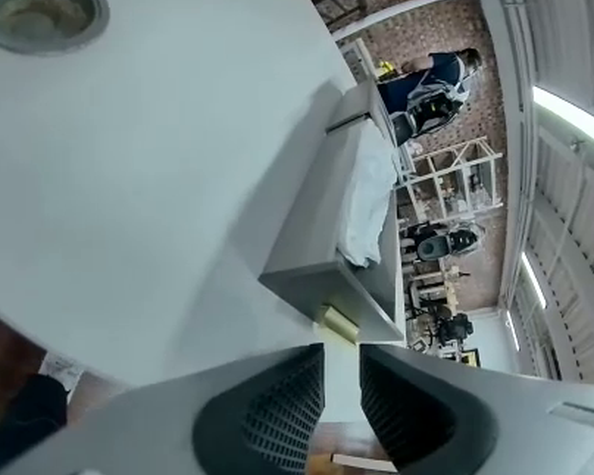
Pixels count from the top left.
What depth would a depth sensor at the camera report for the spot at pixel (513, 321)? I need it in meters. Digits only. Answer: 3.66
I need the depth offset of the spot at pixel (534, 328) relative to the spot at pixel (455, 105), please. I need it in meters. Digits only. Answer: 1.82
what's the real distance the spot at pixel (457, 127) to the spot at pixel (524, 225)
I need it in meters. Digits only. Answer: 2.36
